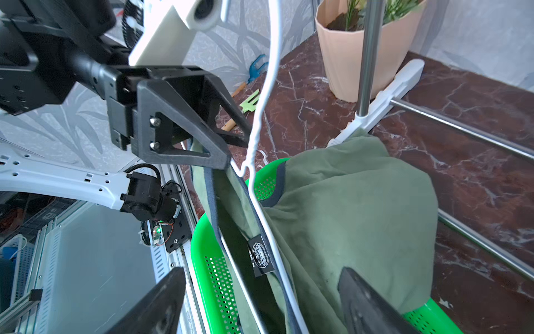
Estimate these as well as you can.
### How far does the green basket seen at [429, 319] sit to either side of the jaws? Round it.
Right by 19 centimetres

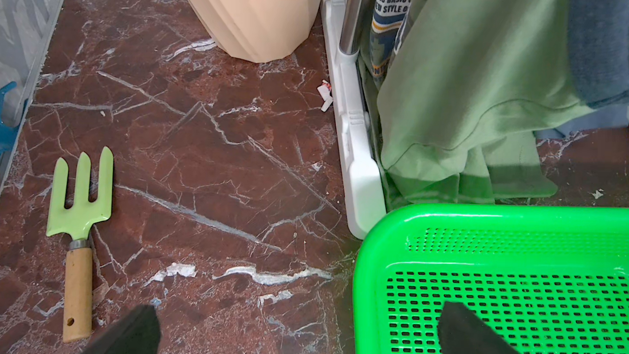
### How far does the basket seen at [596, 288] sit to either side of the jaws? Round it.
Right by 31 centimetres

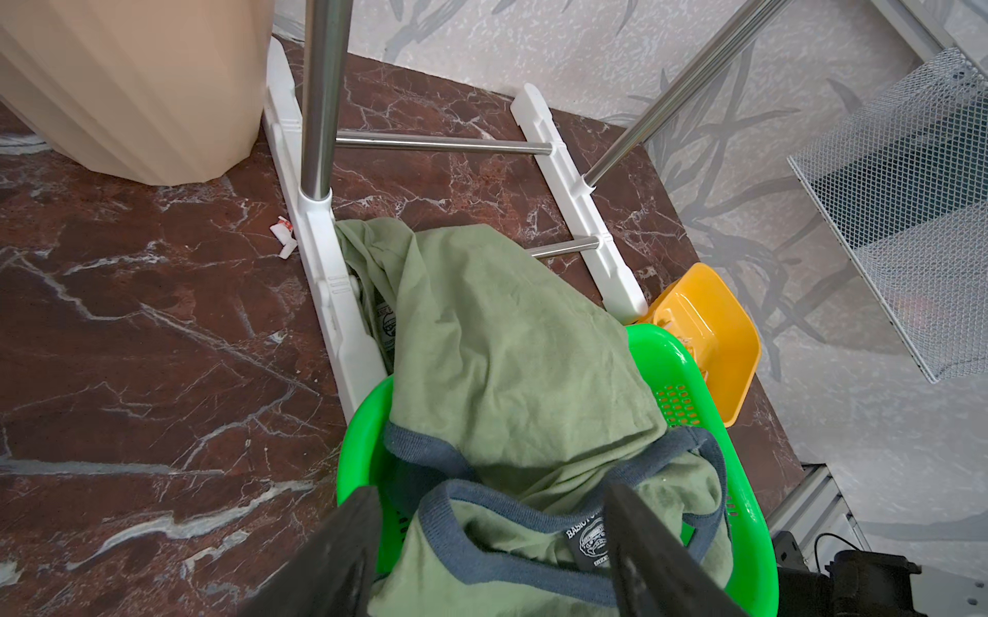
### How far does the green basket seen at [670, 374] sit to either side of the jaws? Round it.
Right by 20 centimetres

